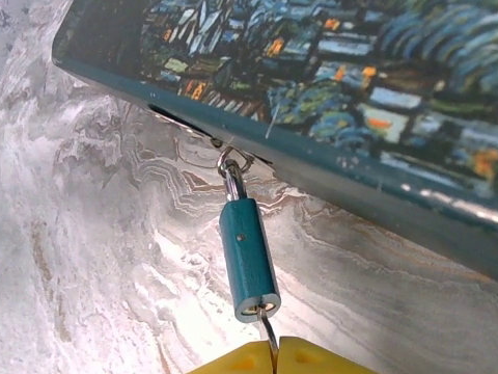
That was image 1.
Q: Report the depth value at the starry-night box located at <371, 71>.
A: 51mm.
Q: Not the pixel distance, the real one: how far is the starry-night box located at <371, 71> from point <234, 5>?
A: 36mm.
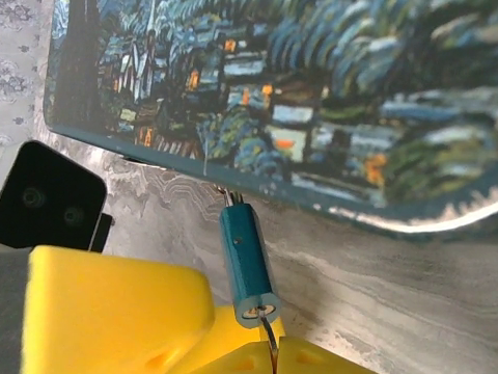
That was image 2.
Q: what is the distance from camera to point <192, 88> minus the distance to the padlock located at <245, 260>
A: -26mm.
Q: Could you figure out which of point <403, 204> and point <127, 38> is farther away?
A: Point <127, 38>.
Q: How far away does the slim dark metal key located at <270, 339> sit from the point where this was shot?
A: 88mm.
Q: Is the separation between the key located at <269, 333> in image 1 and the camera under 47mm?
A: No.
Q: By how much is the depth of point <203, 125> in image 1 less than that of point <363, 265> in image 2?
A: 49mm.
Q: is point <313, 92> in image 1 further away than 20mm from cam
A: Yes.
